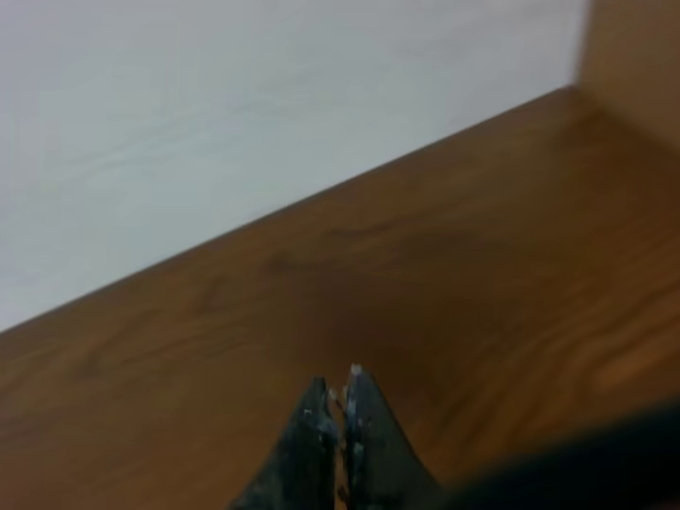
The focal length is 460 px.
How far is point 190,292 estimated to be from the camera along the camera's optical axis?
1.647ft

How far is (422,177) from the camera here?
1.873ft

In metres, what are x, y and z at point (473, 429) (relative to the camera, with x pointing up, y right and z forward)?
(-0.140, 0.107, 0.370)

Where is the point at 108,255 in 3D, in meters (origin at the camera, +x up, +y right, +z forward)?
(-0.001, -0.257, 0.502)

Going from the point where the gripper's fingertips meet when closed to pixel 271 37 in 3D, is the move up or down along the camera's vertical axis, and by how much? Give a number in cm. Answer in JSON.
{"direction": "up", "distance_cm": 24.0}

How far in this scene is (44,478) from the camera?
39.1 centimetres

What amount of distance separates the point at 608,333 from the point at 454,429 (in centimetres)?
16.4

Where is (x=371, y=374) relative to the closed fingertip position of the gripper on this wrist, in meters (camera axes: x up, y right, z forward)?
(-0.072, 0.031, 0.317)

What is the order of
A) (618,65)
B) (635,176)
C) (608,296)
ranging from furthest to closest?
1. (618,65)
2. (635,176)
3. (608,296)

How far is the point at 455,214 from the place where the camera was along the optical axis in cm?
52.4

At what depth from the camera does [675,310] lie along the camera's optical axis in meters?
0.411

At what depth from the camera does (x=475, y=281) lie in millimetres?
461

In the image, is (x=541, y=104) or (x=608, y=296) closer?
(x=608, y=296)

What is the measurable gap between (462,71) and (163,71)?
0.342 metres

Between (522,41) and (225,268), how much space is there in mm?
447

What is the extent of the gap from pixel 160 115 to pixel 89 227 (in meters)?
0.144

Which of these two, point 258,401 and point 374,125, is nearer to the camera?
point 258,401

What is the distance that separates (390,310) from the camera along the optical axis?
0.453 m

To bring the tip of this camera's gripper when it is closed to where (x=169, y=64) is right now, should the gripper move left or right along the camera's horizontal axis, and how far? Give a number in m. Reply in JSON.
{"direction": "left", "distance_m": 0.151}

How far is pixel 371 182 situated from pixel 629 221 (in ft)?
0.933

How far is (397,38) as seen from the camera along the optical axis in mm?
487

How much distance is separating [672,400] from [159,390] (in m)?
0.437

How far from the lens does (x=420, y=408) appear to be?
1.271 feet

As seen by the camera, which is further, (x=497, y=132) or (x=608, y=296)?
(x=497, y=132)

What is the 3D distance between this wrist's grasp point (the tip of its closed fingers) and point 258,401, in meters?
0.338

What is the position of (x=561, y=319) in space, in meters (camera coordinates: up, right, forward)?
(-0.059, 0.202, 0.422)

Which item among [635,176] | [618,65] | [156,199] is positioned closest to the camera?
[156,199]
